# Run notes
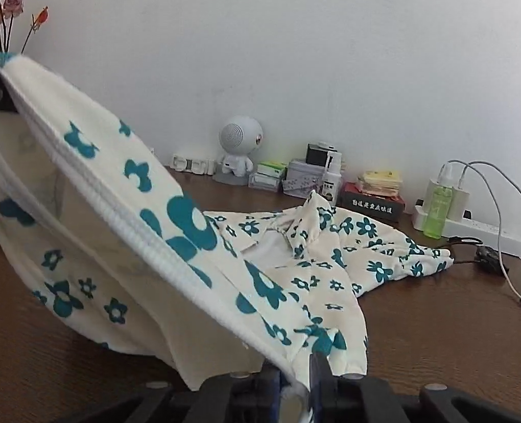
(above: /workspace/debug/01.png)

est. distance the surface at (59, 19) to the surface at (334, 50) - 70.9 cm
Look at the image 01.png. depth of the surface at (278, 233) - 43.6 cm
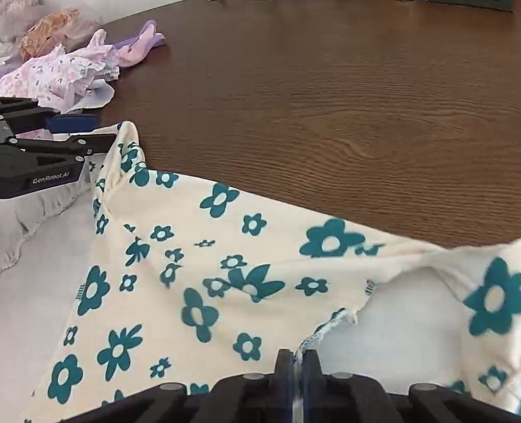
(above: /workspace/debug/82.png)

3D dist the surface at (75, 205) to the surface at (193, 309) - 16.9 cm
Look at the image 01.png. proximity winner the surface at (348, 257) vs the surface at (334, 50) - The surface at (348, 257)
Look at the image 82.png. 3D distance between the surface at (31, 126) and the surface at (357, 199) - 27.9 cm
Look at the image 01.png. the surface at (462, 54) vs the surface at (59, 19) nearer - The surface at (462, 54)
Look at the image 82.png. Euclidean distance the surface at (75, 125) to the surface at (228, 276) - 23.8 cm
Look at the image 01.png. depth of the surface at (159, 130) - 81.6 cm
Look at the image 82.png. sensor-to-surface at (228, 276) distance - 19.8 cm
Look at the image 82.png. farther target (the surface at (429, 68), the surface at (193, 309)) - The surface at (429, 68)
